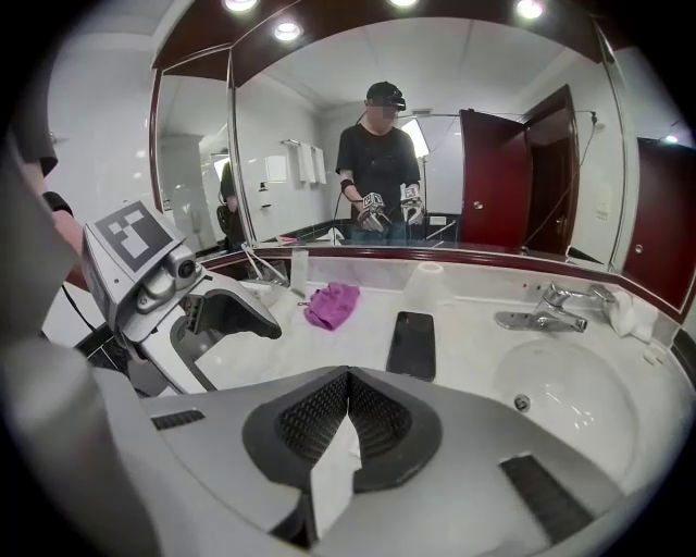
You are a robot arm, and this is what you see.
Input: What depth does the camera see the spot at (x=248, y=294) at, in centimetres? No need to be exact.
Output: 18 centimetres
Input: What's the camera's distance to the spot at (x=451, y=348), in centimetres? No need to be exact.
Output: 27 centimetres
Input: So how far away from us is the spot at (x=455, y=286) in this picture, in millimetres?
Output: 399 millimetres
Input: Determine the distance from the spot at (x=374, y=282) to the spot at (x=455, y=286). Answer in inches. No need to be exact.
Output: 9 inches
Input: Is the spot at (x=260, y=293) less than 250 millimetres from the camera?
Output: no
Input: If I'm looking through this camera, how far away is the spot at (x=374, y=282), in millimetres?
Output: 490 millimetres
